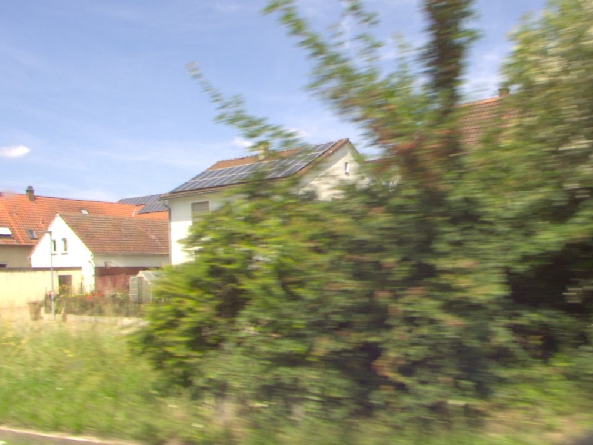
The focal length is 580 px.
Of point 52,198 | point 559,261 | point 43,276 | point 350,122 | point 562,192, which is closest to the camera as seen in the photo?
point 350,122

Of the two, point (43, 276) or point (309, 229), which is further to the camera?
point (43, 276)

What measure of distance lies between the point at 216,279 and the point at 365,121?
256 cm

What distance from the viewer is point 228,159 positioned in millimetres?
40640

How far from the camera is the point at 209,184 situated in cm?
3533

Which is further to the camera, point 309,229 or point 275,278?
point 309,229

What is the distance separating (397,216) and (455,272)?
679 mm

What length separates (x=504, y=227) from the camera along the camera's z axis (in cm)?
502

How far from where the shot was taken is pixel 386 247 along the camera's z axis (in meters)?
4.55

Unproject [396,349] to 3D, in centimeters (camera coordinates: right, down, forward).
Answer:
(79, 96, 443)

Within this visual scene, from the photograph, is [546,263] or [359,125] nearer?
[359,125]

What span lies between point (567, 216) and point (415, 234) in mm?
2473

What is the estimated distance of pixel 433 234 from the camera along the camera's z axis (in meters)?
4.58

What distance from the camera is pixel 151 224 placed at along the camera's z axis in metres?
50.6

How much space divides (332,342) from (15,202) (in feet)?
192

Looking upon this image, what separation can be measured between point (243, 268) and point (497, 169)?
2.72 m

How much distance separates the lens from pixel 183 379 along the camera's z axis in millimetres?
5882

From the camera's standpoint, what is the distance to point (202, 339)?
582 cm

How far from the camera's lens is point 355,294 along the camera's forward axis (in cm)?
474

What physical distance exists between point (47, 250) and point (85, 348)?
4237cm

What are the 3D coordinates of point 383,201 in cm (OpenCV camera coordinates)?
(78, -18, 513)

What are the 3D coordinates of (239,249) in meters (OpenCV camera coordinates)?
(-0.52, 0.25, 5.47)

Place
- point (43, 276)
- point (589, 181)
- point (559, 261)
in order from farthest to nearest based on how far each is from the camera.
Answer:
point (43, 276) → point (559, 261) → point (589, 181)
